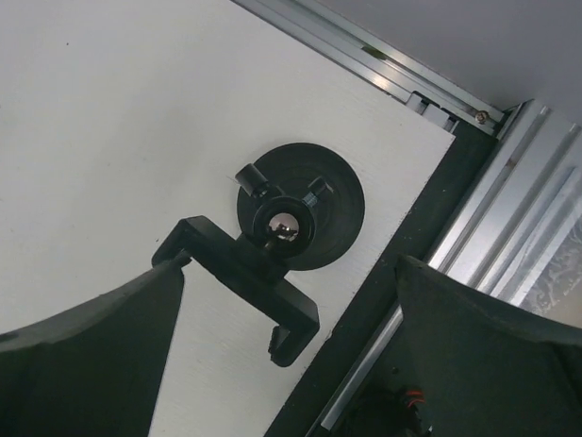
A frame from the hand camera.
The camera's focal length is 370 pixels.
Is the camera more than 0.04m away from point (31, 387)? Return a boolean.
True

